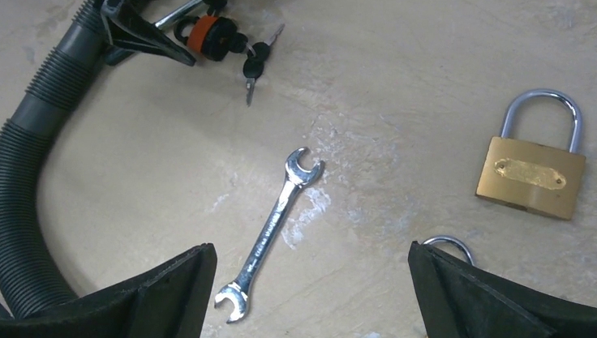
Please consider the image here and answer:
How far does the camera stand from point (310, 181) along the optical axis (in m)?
0.327

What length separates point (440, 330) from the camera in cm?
11.1

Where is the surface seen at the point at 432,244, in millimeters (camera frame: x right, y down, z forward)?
(110, 62, 282)

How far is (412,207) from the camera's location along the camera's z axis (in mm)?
294

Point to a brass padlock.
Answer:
(531,177)

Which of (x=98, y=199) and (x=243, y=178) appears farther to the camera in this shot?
(x=98, y=199)

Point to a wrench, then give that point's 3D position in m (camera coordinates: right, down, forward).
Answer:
(272, 229), at (-0.024, 0.056, 0.326)

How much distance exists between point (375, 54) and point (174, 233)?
26.9cm

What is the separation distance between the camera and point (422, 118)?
12.20 inches

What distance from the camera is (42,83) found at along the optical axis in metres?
0.419

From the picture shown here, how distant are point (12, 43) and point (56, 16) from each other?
0.268ft

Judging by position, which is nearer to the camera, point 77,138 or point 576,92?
point 576,92

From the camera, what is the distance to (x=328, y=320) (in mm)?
294

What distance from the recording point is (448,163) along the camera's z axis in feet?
0.962

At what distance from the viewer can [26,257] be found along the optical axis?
0.379 m

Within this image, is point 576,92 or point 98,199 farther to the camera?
point 98,199

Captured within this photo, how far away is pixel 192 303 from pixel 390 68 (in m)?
0.282

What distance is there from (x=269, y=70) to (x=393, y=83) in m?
0.131

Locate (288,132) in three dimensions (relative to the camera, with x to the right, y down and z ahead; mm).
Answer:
(-9, -36, 350)
